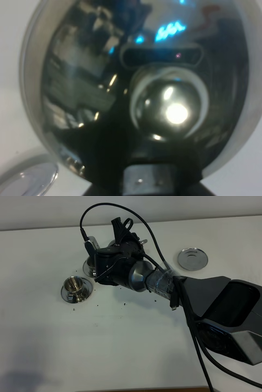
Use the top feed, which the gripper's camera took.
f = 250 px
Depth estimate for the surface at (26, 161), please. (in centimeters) About 25.0 cm
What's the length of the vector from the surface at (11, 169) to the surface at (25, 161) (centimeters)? About 1.5 cm
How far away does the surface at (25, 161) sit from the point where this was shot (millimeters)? About 249 mm
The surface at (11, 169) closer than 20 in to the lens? Yes
